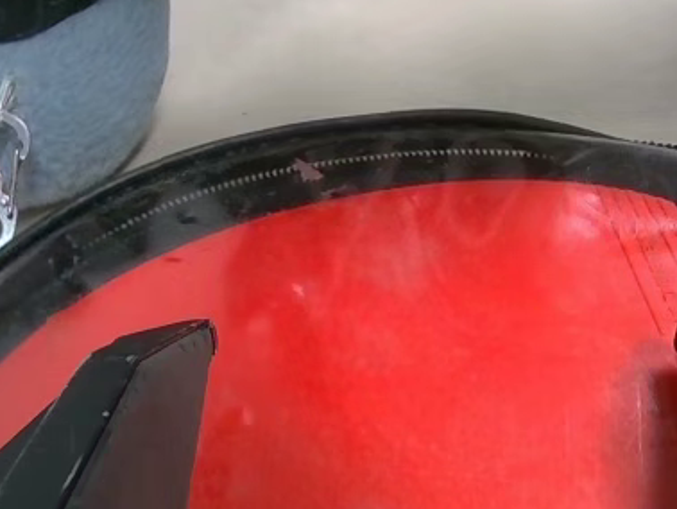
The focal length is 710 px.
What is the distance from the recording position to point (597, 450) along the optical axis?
96 millimetres

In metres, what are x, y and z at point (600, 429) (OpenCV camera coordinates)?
(0.038, 0.025, 0.098)

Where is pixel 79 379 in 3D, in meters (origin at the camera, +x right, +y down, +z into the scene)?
(-0.027, 0.013, 0.076)

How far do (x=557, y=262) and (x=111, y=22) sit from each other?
11.0cm

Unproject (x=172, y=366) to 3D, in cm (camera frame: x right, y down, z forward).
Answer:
(-2.0, 1.4, 8.7)

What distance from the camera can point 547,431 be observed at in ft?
0.327

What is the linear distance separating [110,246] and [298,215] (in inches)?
1.45

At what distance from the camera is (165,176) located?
0.143 meters

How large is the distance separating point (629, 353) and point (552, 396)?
0.015 meters

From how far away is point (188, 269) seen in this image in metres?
0.134

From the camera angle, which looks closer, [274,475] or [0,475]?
[0,475]

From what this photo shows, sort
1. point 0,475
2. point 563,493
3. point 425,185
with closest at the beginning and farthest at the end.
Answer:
point 0,475
point 563,493
point 425,185

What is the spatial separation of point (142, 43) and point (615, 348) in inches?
4.90

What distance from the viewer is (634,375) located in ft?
0.339

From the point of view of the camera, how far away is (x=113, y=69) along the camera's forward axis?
0.539ft

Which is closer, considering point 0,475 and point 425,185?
point 0,475

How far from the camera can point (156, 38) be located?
0.561 ft

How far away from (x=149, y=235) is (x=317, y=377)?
0.161 feet

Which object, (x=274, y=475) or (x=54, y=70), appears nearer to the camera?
(x=274, y=475)

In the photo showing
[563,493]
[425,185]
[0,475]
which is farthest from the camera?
[425,185]

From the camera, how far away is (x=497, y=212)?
13.1cm

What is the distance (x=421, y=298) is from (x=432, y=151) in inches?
1.40

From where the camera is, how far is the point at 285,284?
0.128 meters
